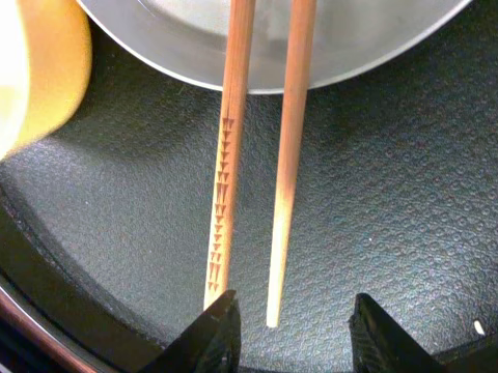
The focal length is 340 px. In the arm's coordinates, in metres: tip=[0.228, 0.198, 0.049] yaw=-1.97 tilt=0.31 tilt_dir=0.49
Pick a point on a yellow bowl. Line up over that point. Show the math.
Yellow bowl: pixel (28, 39)
Spot straight below the gripper: (325, 234)
Offset right in the image ≈ -0.099 m
Offset up in the image ≈ 0.077 m
Image right, in the arm's axes = (cos(yaw), sin(yaw)) = (cos(-1.97), sin(-1.97)) = (-0.389, -0.921)
Image up, in the arm's axes = (-sin(yaw), cos(yaw)) = (0.921, -0.389)
Move = offset right * image right + offset up * image up = -0.099 * (-0.389, -0.921) + 0.077 * (0.921, -0.389) = (0.109, 0.061) m
New position = tip + move = (0.228, 0.198) + (0.109, 0.061) = (0.337, 0.259) m
Distance to move = sqrt(0.109^2 + 0.061^2) = 0.125 m
Lined up to begin with (within 0.02 m)? 0.125 >= 0.02, so no
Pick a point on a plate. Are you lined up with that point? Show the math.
Plate: pixel (170, 31)
Spot straight below the gripper: (325, 234)
Offset right in the image ≈ -0.065 m
Offset up in the image ≈ 0.085 m
Image right, in the arm's axes = (cos(yaw), sin(yaw)) = (cos(-1.97), sin(-1.97)) = (-0.389, -0.921)
Image up, in the arm's axes = (-sin(yaw), cos(yaw)) = (0.921, -0.389)
Move = offset right * image right + offset up * image up = -0.065 * (-0.389, -0.921) + 0.085 * (0.921, -0.389) = (0.104, 0.027) m
New position = tip + move = (0.228, 0.198) + (0.104, 0.027) = (0.332, 0.225) m
Distance to move = sqrt(0.104^2 + 0.027^2) = 0.107 m
Lined up (within 0.02 m)? 0.107 >= 0.02, so no
